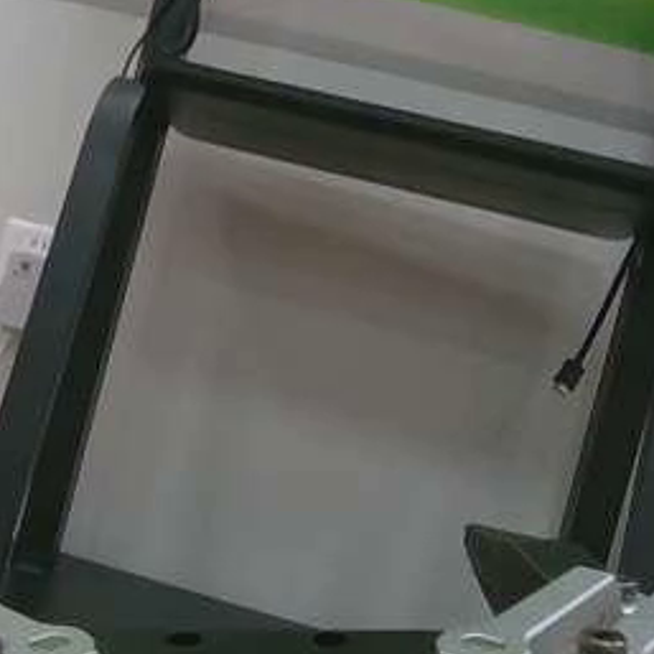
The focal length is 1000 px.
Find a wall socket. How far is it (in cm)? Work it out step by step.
Location: (24, 245)
Endpoints: (0, 325), (31, 223)
Size in pixels = sqrt((31 - 0)^2 + (325 - 223)^2) = 107 px
Physical size: about 12.3 cm
Distance = focal length * physical size / size in pixels = 1000 * 12.3 / 107 = 115.0 cm
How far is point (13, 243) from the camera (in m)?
1.140
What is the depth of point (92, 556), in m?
1.141
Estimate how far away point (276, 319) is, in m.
1.119
